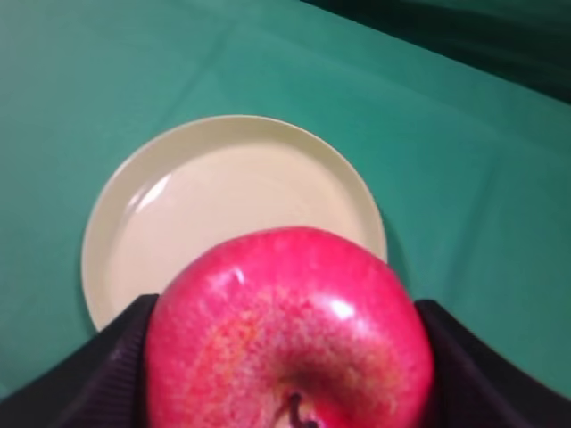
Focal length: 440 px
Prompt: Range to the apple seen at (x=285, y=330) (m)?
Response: Approx. 0.085 m.

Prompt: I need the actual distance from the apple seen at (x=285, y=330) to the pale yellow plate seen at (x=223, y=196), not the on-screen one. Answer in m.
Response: Approx. 0.223 m.

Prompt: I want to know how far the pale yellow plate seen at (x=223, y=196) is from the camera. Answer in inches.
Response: Approx. 11.9 in.

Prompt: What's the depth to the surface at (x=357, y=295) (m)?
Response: Approx. 0.088 m.

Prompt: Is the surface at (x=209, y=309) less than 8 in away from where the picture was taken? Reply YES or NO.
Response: YES.

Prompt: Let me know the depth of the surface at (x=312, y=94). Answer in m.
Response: Approx. 0.340 m.

